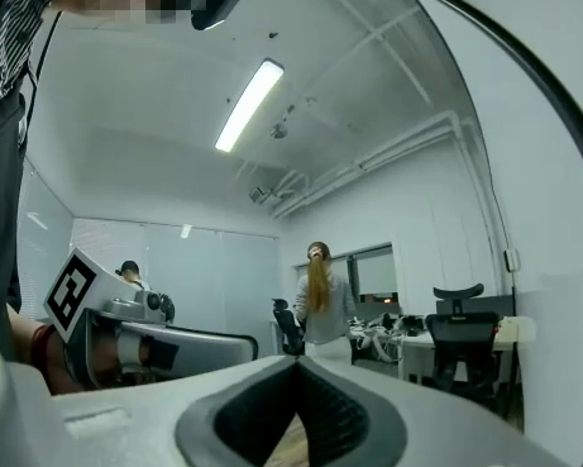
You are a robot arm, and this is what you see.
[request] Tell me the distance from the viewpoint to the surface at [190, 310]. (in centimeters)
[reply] 241.7 centimeters.
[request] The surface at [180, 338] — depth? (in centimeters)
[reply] 11.4 centimeters.
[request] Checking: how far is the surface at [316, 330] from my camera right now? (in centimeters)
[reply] 140.5 centimeters.
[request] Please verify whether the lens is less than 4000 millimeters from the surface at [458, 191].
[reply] Yes.
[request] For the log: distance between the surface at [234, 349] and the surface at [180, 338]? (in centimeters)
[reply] 4.1 centimeters.
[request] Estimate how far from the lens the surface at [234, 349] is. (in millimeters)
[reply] 124 millimeters.
